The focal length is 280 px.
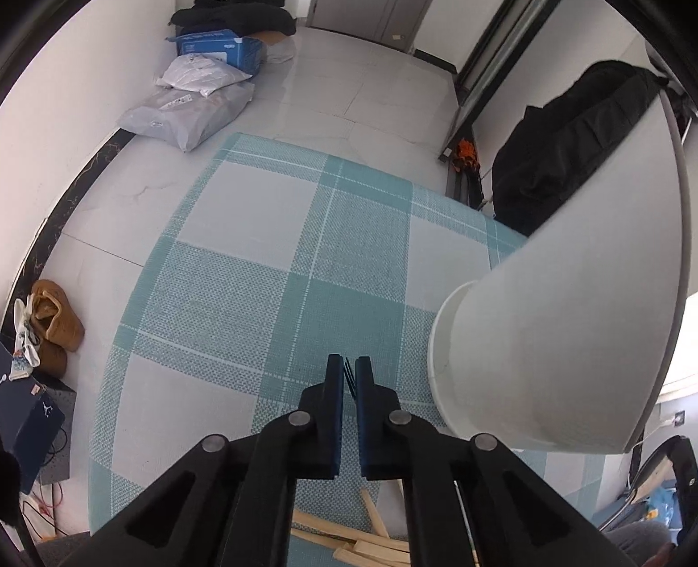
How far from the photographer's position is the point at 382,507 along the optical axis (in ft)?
0.374

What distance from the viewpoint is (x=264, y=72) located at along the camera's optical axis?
984 mm

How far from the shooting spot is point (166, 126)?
606 millimetres

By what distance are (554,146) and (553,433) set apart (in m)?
0.412

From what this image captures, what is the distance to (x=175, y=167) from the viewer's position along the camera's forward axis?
65.9 cm

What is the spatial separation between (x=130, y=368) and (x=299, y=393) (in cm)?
9.6

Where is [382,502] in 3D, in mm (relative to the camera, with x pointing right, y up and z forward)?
(19, -120, 116)

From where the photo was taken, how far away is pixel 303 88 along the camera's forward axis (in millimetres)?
977

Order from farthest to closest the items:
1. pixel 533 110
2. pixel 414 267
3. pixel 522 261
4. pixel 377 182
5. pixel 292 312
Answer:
1. pixel 533 110
2. pixel 377 182
3. pixel 414 267
4. pixel 292 312
5. pixel 522 261

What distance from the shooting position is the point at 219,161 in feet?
0.581

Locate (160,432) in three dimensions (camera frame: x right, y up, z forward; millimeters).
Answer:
(-97, -75, 101)

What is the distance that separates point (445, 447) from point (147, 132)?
1.057m

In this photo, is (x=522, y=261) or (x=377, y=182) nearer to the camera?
(x=522, y=261)

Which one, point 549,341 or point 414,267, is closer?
point 549,341

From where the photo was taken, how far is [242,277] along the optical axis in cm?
14.9

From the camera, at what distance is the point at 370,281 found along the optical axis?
0.171 meters

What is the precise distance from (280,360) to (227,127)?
0.936m

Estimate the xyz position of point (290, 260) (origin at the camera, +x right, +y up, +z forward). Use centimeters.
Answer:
(-3.5, 1.4, 16.1)

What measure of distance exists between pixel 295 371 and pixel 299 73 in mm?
1421

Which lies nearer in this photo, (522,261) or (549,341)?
(549,341)

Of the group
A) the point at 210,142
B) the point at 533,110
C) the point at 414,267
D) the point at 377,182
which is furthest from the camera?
the point at 210,142

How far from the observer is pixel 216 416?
0.377 feet

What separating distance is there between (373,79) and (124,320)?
156.1cm
